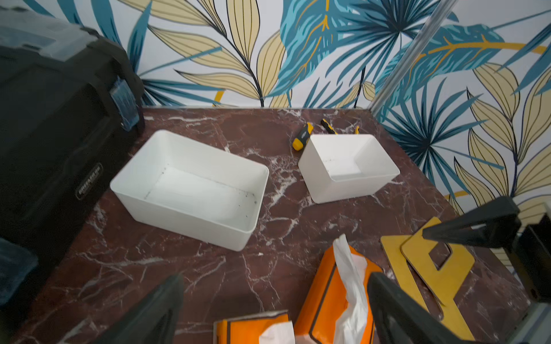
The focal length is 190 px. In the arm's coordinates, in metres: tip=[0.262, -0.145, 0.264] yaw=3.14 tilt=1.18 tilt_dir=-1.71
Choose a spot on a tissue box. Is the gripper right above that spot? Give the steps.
Tissue box: at (326, 304)
Where the gripper would land: (221, 321)
Gap right in the image ≈ 0.135 m
Gap up in the image ≈ 0.016 m
Image right, in the arm's axes = (cos(yaw), sin(yaw)) = (cos(3.14), sin(3.14)) = (-1.000, 0.002)
Image up, in the arm's axes = (-sin(yaw), cos(yaw)) = (-0.002, -1.000)
Move = gap right × image right + gap up × image up = 0.135 × (-1.000, 0.002) + 0.016 × (-0.002, -1.000) = (-0.135, -0.016) m
Goal = tip + move = (0.262, -0.145) + (-0.135, -0.016) = (0.127, -0.161) m
Distance to move = √((-0.135)² + (-0.016)²) = 0.136 m
Lined up (within 0.02 m)? 0.136 ≥ 0.02, so no
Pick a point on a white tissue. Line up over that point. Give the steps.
White tissue: at (351, 324)
Where the gripper would land: (221, 321)
Gap right in the image ≈ 0.143 m
Gap up in the image ≈ -0.008 m
Image right, in the arm's axes = (cos(yaw), sin(yaw)) = (cos(3.14), sin(3.14)) = (-1.000, 0.002)
Image up, in the arm's axes = (-sin(yaw), cos(yaw)) = (-0.002, -1.000)
Move = gap right × image right + gap up × image up = 0.143 × (-1.000, 0.002) + (-0.008) × (-0.002, -1.000) = (-0.143, 0.008) m
Goal = tip + move = (0.262, -0.145) + (-0.143, 0.008) = (0.119, -0.137) m
Distance to move = √((-0.143)² + 0.008²) = 0.143 m
Lined up before the move (within 0.02 m)? 0.143 ≥ 0.02, so no
